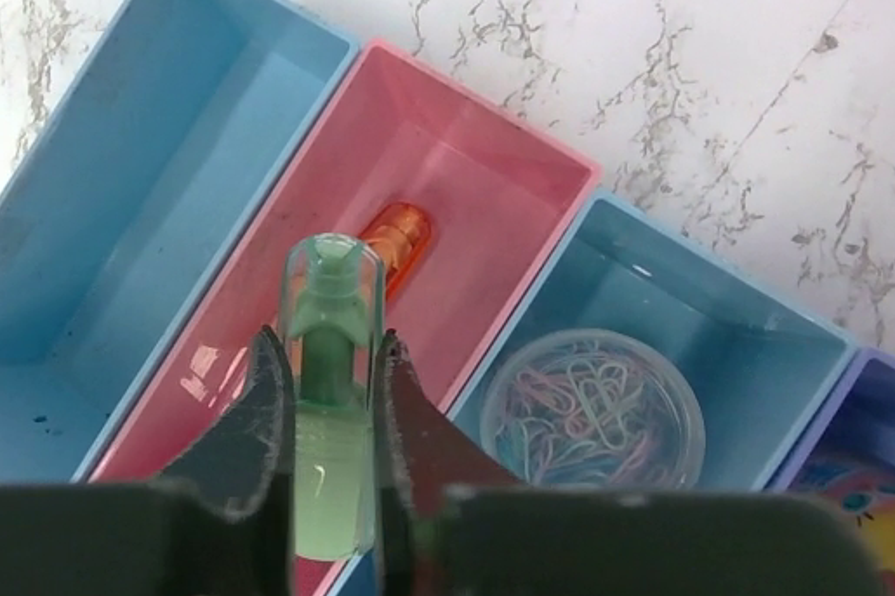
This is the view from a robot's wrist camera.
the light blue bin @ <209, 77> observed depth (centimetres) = 26.4
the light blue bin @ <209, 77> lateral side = left
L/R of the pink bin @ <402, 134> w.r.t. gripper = right
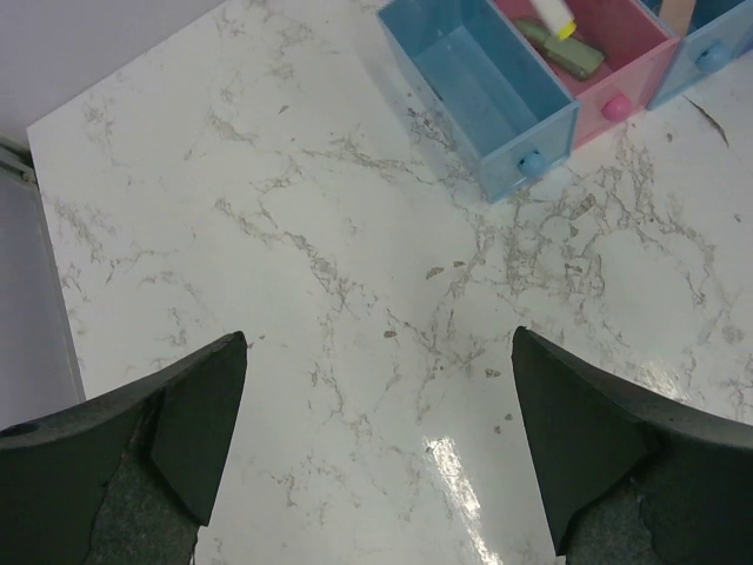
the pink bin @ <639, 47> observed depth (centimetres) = 33.0
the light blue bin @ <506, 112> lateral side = right
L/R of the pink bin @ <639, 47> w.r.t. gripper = right
